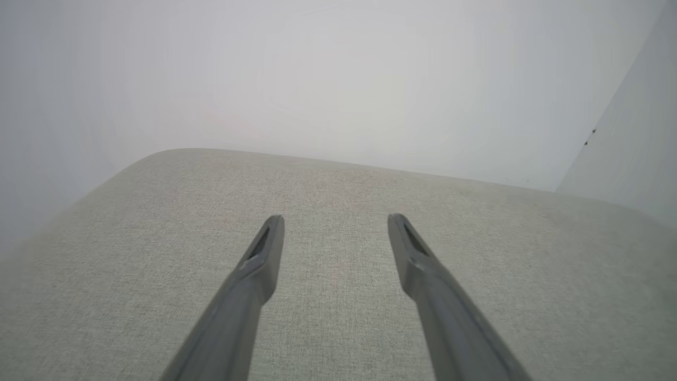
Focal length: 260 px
Of the point at (93,345) and the point at (147,234), the one nearer the lens is the point at (93,345).
The z-distance from the camera to the point at (593,183) is 77.4cm.
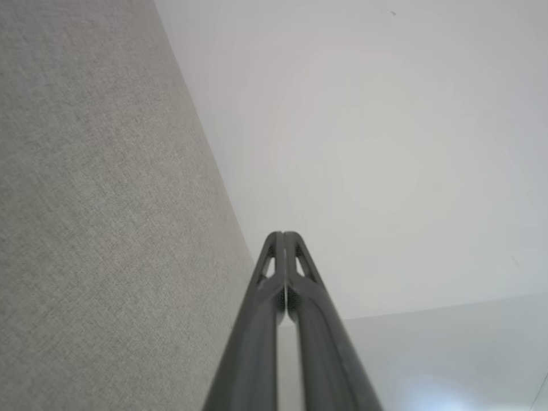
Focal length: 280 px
Of the point at (503,136) and the point at (490,216), the one nearer the lens is the point at (503,136).
The z-distance from the camera to the point at (334,251) is 73.2cm.
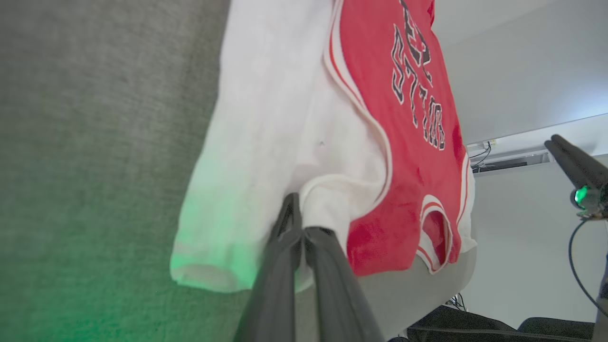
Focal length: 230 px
Of the point at (494,40) and the point at (394,109), the one nearer the lens is the point at (394,109).
The z-distance from the camera to the point at (388,42) is 19.8cm.
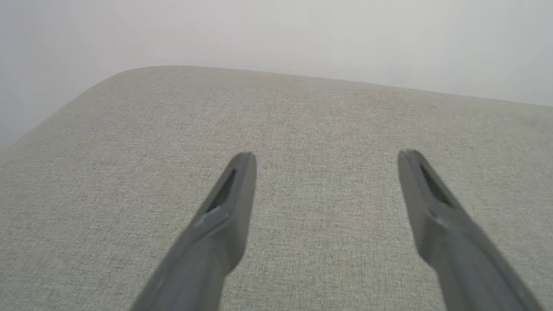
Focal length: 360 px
Of the point at (218,243) and the point at (101,169), the one nearer the lens is the point at (218,243).
The z-distance from the camera to the point at (163,290) is 7.4cm.
